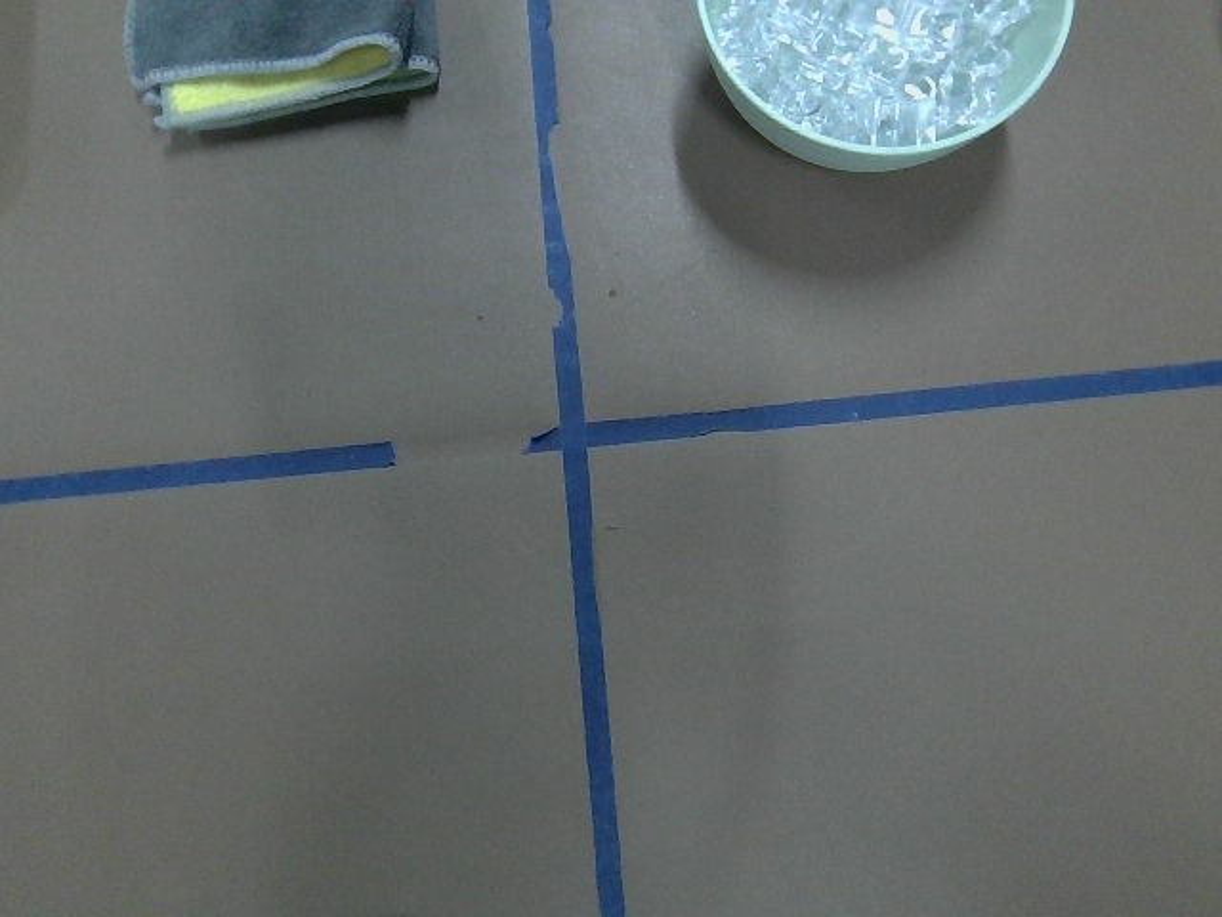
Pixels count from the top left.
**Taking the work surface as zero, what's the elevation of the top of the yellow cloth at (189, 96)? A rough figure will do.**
roughly 2 centimetres

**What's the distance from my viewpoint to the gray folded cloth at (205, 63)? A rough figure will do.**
roughly 36 centimetres

